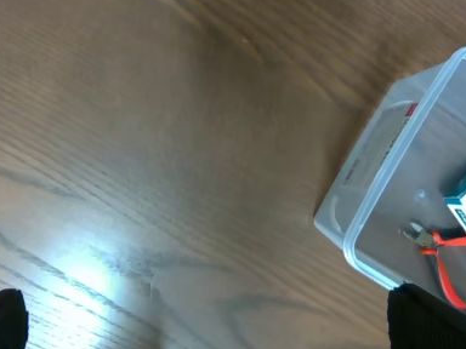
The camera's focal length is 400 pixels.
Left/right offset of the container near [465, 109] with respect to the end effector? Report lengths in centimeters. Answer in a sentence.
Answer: Relative to the jaws, the side-to-side position of the container near [465, 109] is 23.8 cm right.
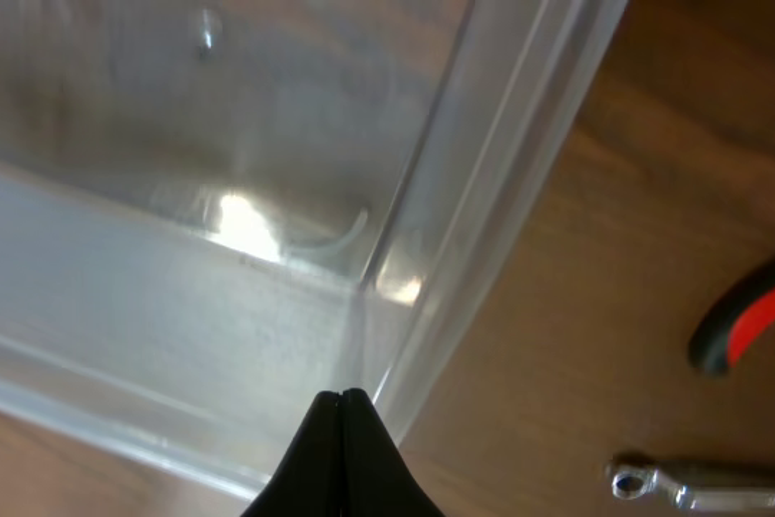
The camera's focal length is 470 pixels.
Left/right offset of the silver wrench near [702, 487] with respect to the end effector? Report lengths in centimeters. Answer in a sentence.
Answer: Relative to the jaws, the side-to-side position of the silver wrench near [702, 487] is 16.2 cm right.
